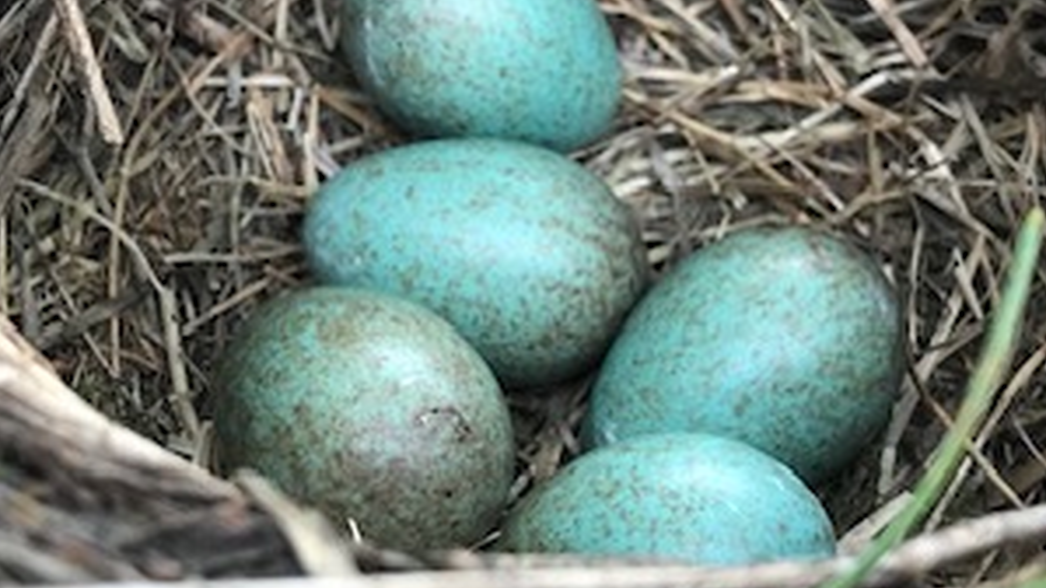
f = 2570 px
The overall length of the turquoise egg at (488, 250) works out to three centimetres.
